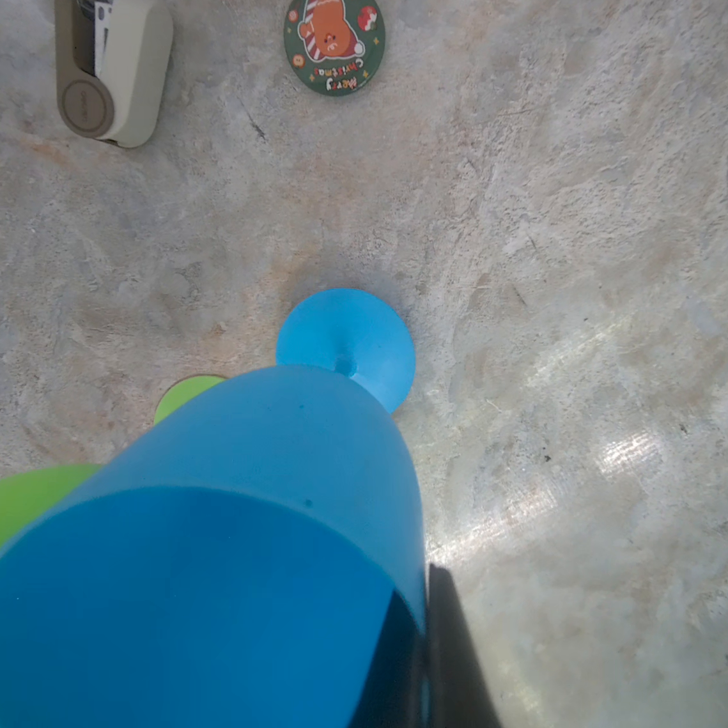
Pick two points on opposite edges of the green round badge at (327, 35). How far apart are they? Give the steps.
True span ≈ 4.9 cm
Opposite edges: (285, 35), (385, 35)
Span in pixels = 385 - 285 = 100 px
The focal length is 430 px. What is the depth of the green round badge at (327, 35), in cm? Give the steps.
Depth = focal length * true span / span in pixels = 430 * 4.9 / 100 = 21.1 cm
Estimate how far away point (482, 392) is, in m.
0.250
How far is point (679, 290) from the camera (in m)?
0.232
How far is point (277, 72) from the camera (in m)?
0.219
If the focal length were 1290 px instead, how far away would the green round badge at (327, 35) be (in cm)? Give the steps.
Depth = focal length * true span / span in pixels = 1290 * 4.9 / 100 = 63.2 cm
